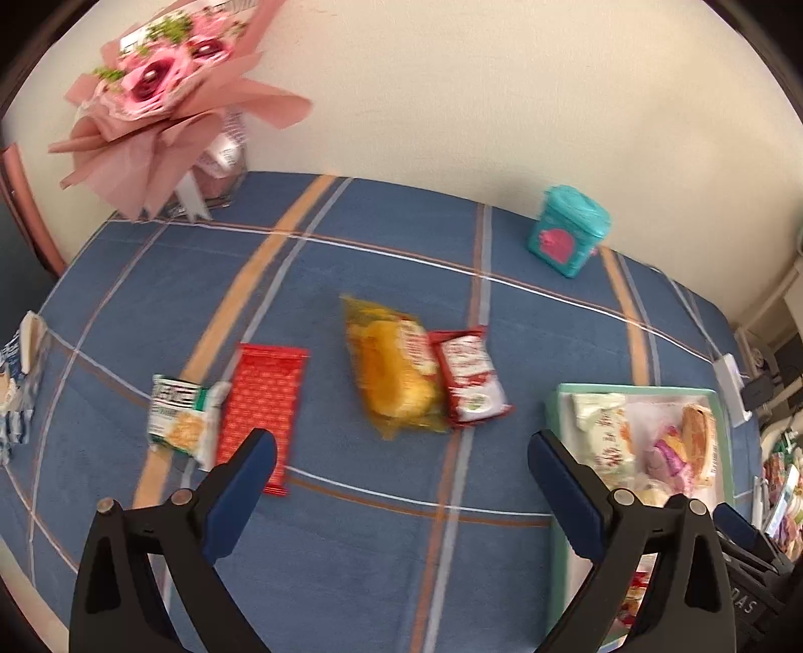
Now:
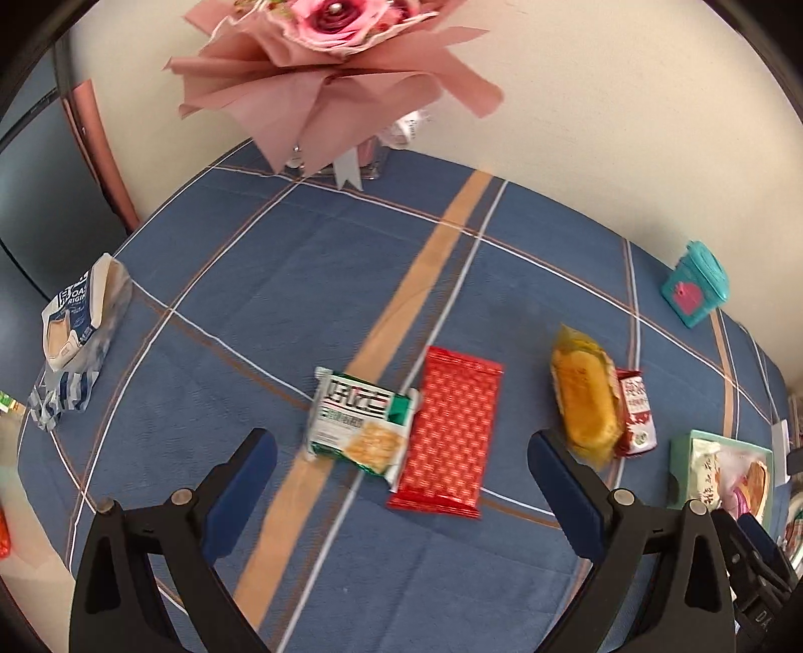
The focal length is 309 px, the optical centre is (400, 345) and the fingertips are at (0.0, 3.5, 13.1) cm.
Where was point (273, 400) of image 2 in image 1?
[133, 408]
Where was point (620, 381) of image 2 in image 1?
[436, 344]
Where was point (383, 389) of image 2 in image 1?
[193, 384]
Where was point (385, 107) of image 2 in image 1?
[195, 148]
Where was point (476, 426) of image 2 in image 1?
[276, 408]
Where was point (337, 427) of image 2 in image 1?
[162, 419]
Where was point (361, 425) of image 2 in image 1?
[177, 415]
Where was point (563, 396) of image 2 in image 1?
[363, 369]
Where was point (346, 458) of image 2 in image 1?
[169, 444]
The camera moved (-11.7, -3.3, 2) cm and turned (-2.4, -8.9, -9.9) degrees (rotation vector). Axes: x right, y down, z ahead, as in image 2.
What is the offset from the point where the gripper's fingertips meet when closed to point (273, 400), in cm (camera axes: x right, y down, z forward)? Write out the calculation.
Same point in image 1: (133, 408)
Lens distortion: too large to triangulate
Depth by eye ≈ 21.5 cm
Right of the camera ≈ -9.5 cm
Down from the camera ≈ 4.1 cm
From the fingertips = (right, down, depth) - fingertips = (-9.5, 4.1, 21.5) - (0.0, 3.5, 13.1) = (-9.5, 0.6, 8.4) cm
Between the fingers? no
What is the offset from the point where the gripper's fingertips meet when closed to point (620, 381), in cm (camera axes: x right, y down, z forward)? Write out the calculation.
Same point in image 1: (436, 344)
Lens distortion: too large to triangulate
Depth by eye ≈ 21.4 cm
Right of the camera ≈ 18.8 cm
Down from the camera ≈ 3.1 cm
From the fingertips = (right, down, depth) - fingertips = (18.8, 3.1, 21.4) - (0.0, 3.5, 13.1) = (18.8, -0.4, 8.3) cm
Between the fingers? no
